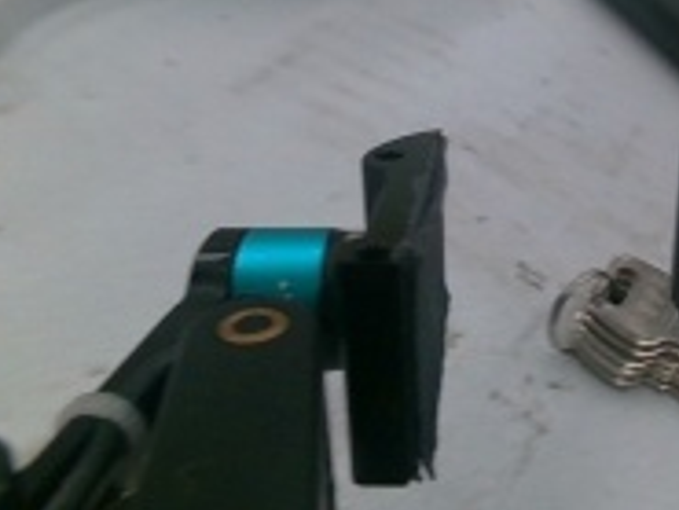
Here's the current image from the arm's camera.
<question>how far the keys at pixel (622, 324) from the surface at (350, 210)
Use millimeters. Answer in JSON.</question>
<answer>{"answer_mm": 72}</answer>
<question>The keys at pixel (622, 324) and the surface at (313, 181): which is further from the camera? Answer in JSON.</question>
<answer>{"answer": "surface at (313, 181)"}</answer>
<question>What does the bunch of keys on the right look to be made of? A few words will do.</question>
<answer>Silvery metal</answer>
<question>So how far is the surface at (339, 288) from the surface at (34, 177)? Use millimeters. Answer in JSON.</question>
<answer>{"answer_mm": 140}</answer>
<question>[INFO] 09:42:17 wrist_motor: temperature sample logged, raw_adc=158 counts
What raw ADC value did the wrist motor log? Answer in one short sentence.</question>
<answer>The wrist motor logged a raw ADC value of 158 counts.</answer>
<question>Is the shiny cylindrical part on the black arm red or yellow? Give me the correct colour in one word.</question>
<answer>Teal</answer>
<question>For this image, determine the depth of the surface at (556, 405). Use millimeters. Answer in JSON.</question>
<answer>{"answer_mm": 167}</answer>
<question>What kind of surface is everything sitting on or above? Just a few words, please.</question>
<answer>A scuffed, whitish surface</answer>
